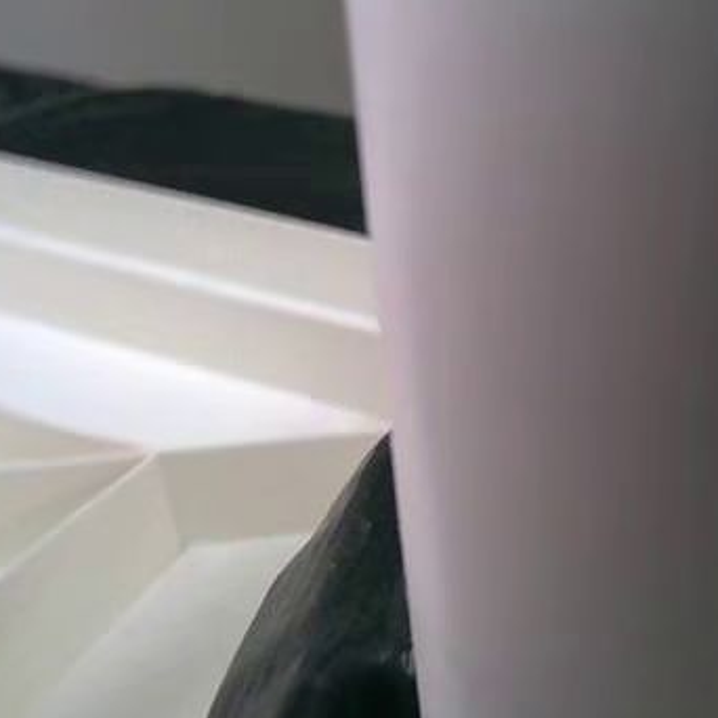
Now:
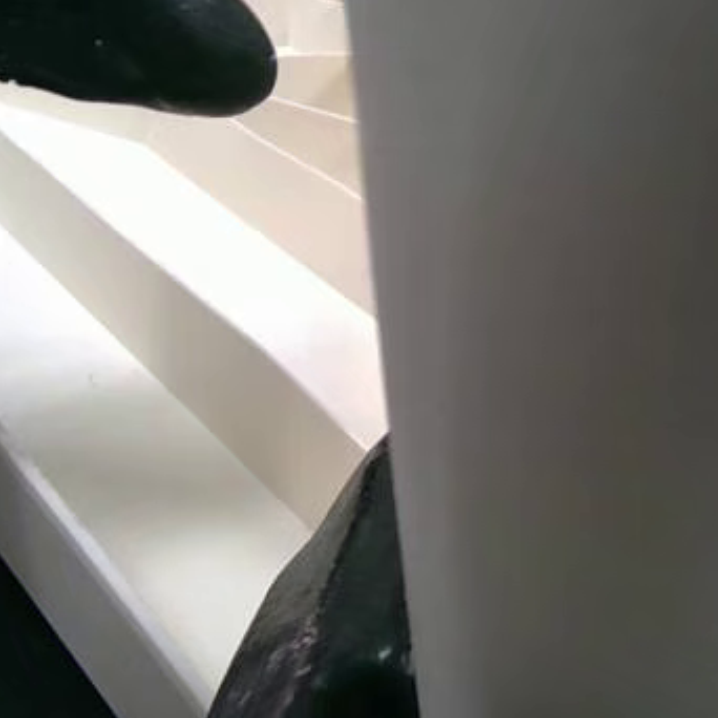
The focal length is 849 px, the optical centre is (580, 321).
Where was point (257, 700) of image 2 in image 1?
on the gripper
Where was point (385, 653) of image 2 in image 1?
on the gripper
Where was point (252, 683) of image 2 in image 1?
on the gripper
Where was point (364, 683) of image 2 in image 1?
on the gripper
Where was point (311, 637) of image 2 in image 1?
on the gripper
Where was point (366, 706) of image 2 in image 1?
on the gripper
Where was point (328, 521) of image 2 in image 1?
on the gripper
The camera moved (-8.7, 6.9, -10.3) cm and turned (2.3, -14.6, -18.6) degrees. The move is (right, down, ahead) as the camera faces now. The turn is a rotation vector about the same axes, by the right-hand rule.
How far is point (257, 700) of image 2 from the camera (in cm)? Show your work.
In image 1: it moves with the camera, so can't triangulate
Estimated depth ≈ 5.8 cm
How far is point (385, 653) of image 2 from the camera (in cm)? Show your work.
In image 1: it moves with the camera, so can't triangulate
Estimated depth ≈ 6.0 cm
